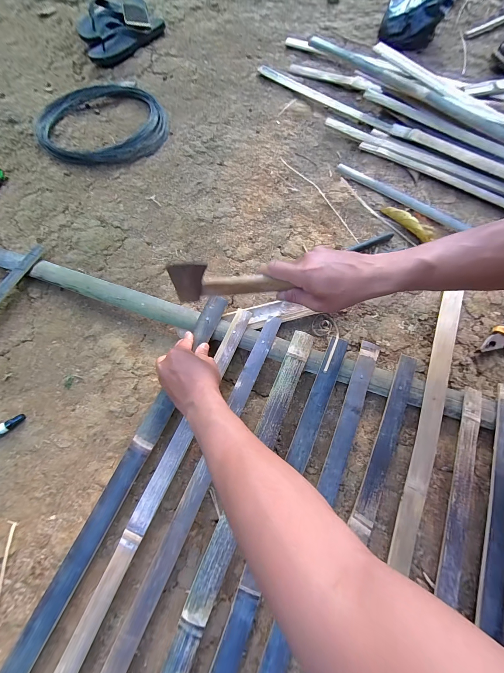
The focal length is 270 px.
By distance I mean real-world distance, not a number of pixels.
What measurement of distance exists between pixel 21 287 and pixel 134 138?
0.471m

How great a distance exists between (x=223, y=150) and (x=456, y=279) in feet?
2.041

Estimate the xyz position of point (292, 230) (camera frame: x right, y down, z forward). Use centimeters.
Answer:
(8.8, -22.7, 58.1)

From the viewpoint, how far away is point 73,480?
16.51 inches

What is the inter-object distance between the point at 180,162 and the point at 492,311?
75.4 centimetres

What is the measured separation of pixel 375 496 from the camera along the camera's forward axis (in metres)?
0.371

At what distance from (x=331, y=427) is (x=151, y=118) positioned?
0.901 m

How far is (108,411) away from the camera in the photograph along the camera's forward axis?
454 millimetres

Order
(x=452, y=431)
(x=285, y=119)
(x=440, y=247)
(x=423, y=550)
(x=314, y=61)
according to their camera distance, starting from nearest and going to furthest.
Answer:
(x=440, y=247) < (x=423, y=550) < (x=452, y=431) < (x=285, y=119) < (x=314, y=61)

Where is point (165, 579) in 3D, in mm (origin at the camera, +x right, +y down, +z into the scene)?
(-110, 309, 344)

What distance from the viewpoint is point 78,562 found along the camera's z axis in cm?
35.1

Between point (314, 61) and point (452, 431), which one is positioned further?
point (314, 61)

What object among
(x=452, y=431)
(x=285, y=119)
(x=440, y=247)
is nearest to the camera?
(x=440, y=247)

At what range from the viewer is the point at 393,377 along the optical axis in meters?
0.444

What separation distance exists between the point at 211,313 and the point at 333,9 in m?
1.251

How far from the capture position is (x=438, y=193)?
0.590 m

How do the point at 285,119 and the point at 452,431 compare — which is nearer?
the point at 452,431

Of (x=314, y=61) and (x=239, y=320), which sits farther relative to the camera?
(x=314, y=61)

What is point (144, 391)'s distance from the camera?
46.8cm

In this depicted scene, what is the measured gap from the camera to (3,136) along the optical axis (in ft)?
2.427

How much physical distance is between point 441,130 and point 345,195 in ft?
0.906

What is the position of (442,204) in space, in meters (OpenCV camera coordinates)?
(0.413, -0.286, 0.587)

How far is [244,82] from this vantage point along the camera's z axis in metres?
0.803
